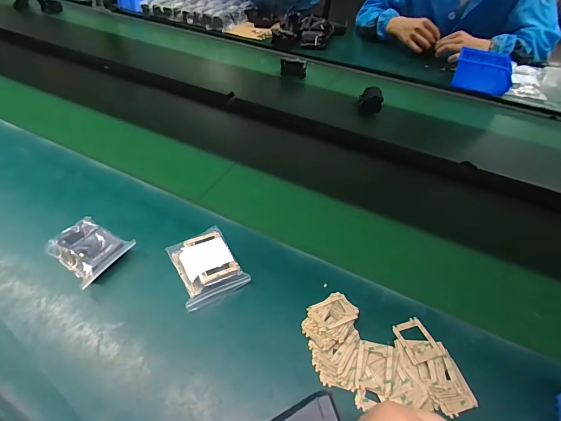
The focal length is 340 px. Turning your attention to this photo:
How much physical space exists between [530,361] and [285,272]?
0.31 metres

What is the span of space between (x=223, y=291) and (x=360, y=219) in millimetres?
283

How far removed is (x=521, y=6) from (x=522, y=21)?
4.0cm

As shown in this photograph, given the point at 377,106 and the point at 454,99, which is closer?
the point at 377,106

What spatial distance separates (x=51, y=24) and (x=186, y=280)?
135.8 centimetres

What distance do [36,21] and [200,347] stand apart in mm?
1471

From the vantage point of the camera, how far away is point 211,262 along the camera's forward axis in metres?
0.48

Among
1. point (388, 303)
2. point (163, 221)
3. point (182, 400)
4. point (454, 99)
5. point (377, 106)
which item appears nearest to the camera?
point (182, 400)

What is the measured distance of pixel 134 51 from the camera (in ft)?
4.25

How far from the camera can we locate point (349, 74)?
0.93 m

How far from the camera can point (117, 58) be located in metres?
1.32

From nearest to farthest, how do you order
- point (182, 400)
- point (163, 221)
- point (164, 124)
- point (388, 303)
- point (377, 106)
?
point (182, 400) < point (388, 303) < point (163, 221) < point (377, 106) < point (164, 124)

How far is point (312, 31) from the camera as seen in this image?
102.6 cm

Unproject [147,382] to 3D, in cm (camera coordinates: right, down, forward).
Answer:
(-15.5, 20.1, 39.6)

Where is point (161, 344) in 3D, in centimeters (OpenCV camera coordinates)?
(-15.0, 16.8, 42.6)

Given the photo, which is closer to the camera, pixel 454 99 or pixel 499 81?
pixel 499 81

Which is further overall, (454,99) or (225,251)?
(454,99)

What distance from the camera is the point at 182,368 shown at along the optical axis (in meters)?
0.40

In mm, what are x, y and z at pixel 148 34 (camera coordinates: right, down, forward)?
(-485, -645, 1249)

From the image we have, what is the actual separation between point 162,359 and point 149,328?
4.8 centimetres

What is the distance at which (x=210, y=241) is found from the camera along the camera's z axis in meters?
0.50

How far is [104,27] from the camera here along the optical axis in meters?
1.27

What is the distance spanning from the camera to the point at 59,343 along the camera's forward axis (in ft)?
1.40
